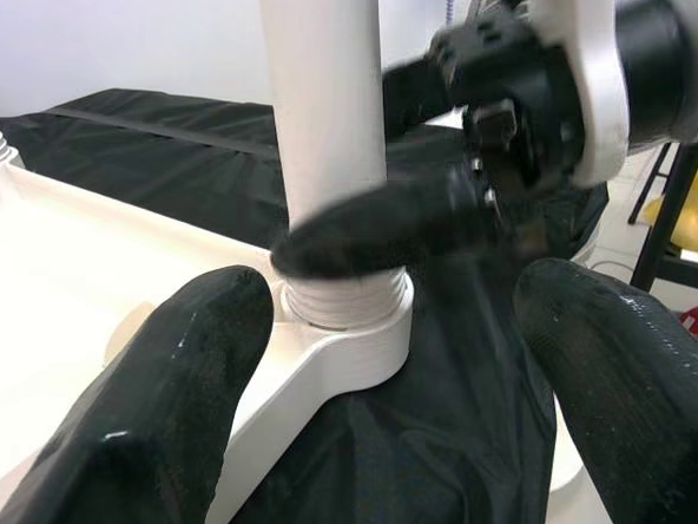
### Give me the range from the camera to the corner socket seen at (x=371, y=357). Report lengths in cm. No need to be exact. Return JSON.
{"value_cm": 18}

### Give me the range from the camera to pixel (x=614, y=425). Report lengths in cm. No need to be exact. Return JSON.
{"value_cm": 7}

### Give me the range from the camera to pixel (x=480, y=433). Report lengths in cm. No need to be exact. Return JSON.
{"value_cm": 16}

